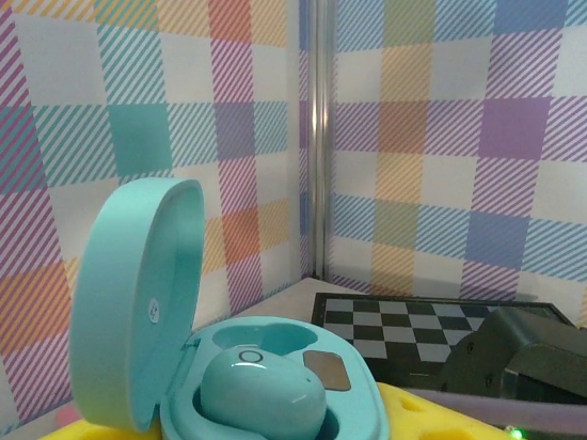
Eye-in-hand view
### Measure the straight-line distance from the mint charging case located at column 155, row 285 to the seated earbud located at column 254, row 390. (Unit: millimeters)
approximately 32mm

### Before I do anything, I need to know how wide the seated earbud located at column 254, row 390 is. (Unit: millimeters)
approximately 13mm

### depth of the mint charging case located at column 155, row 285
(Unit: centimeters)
approximately 8.3cm

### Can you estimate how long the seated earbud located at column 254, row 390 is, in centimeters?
approximately 2.0cm

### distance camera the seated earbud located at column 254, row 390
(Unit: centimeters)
approximately 6.3cm

